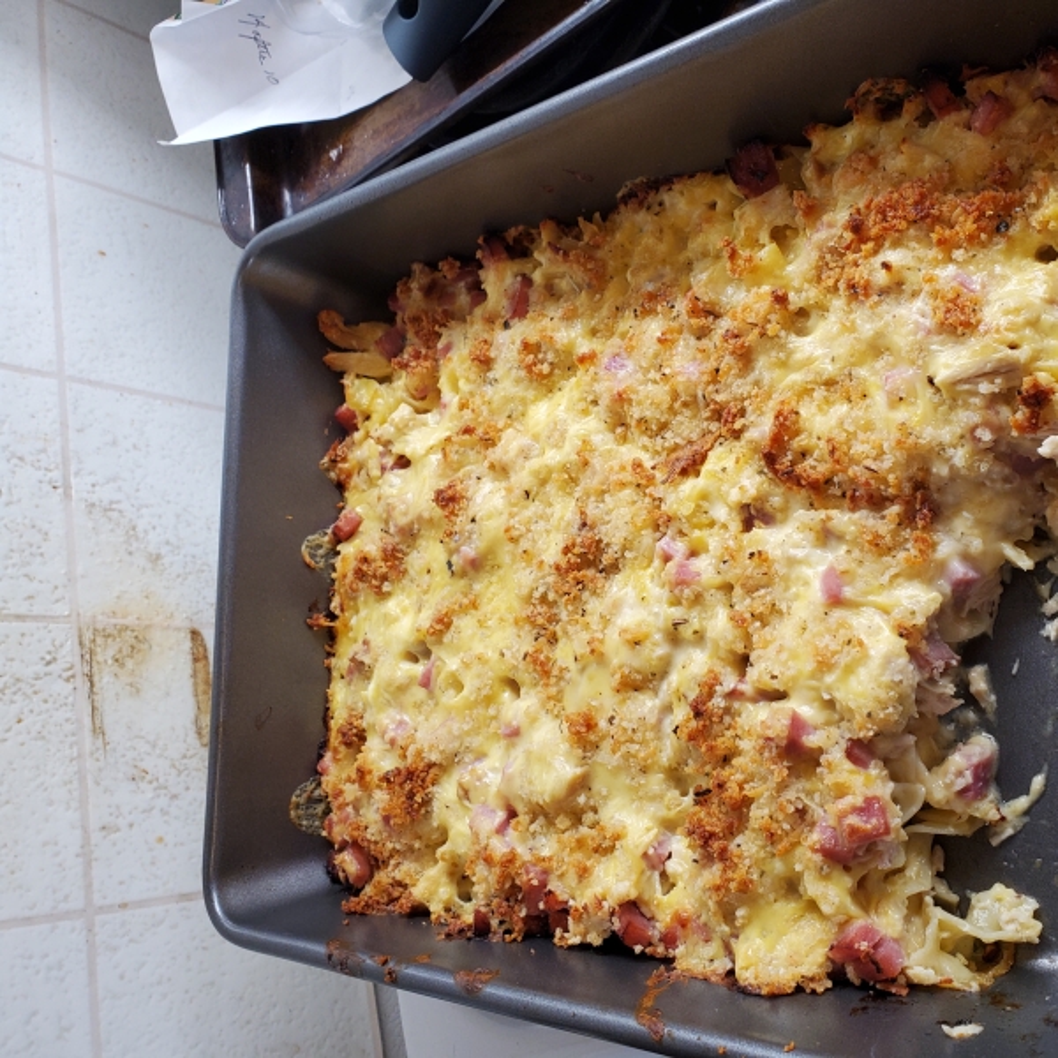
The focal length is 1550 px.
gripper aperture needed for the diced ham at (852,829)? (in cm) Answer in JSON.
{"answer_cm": 1.6}
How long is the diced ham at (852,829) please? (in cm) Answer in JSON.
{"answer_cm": 2.5}
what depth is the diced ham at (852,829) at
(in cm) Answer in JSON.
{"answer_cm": 49.1}
